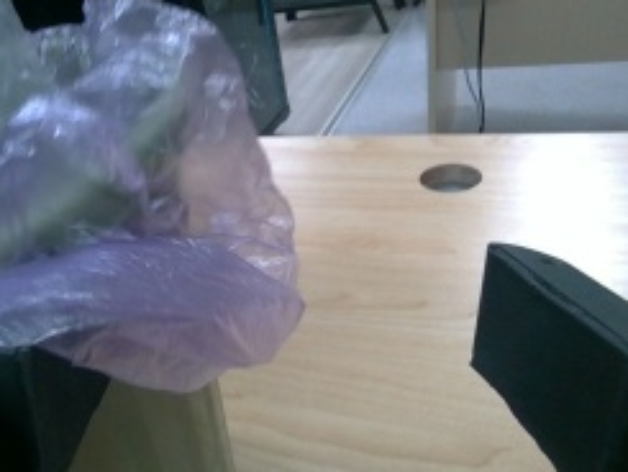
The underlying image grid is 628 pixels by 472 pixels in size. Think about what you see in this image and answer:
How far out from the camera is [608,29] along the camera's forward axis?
1489 millimetres

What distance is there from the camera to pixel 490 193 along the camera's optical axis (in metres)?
0.453

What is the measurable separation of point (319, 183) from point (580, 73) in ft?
7.246

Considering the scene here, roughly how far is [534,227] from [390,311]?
0.429 feet

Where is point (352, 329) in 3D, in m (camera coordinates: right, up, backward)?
(0.022, -0.057, -0.346)

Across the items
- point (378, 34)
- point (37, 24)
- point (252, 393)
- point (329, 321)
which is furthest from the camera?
point (378, 34)

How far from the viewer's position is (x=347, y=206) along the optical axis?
18.41 inches

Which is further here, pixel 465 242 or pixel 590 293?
pixel 465 242

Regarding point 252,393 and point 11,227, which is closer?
point 11,227

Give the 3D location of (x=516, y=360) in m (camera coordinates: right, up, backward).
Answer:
(0.030, -0.019, -0.087)

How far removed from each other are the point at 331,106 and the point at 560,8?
1099 millimetres

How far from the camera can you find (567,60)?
154.9cm

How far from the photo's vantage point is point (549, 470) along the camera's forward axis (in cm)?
25.6

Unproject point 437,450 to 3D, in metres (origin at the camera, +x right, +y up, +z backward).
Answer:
(0.057, -0.102, -0.270)

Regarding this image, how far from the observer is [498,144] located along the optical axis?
51.9cm

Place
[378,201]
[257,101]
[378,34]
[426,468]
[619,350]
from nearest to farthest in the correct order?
[619,350] < [426,468] < [378,201] < [257,101] < [378,34]

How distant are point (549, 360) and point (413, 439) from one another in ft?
0.699

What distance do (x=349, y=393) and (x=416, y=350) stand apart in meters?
0.048

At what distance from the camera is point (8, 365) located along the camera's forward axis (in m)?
0.062

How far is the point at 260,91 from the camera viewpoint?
2.021m

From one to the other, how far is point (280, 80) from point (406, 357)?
1976 mm

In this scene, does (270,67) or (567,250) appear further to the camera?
(270,67)

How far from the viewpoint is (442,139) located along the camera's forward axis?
21.45 inches
